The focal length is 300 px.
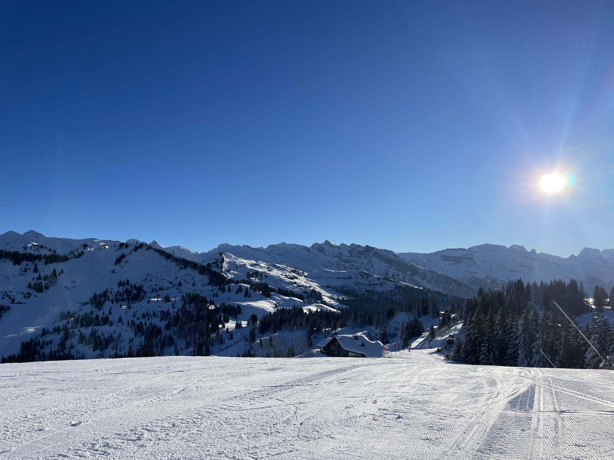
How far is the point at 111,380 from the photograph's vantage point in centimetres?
998

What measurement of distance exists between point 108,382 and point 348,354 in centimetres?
4981

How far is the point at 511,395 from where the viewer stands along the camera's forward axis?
7.78m

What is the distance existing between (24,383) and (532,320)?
50.0 meters

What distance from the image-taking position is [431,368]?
1362 centimetres

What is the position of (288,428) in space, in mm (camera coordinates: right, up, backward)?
(-342, -3617, -5457)

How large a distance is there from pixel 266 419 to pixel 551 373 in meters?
11.6

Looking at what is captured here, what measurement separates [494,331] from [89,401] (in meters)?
47.7

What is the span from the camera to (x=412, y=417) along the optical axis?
6.07 metres

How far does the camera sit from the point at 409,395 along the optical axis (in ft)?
26.1

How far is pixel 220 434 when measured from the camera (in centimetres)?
513

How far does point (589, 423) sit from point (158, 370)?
43.4 feet

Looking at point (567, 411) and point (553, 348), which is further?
point (553, 348)

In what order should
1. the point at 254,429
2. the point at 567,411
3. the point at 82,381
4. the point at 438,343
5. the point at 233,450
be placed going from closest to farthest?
the point at 233,450
the point at 254,429
the point at 567,411
the point at 82,381
the point at 438,343

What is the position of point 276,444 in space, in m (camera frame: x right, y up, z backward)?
(-0.48, -3.41, -4.77)

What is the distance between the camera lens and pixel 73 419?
606 cm

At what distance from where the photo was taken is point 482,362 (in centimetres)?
4031

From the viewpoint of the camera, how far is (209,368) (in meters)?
12.9

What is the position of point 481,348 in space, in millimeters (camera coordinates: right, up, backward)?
(23916, -16308, -41156)

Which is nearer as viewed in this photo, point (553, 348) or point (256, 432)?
point (256, 432)

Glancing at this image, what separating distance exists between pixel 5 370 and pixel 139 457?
13061mm

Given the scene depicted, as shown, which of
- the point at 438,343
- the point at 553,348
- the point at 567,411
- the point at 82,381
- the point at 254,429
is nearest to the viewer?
the point at 254,429
